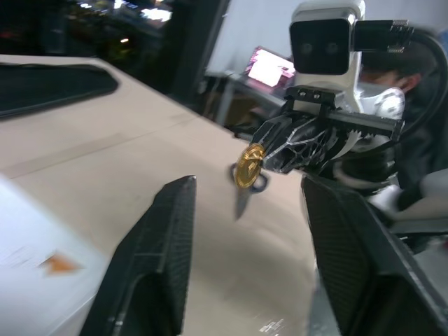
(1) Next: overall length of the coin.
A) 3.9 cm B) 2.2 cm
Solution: B) 2.2 cm
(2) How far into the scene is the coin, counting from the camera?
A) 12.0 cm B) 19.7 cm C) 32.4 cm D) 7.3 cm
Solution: A) 12.0 cm
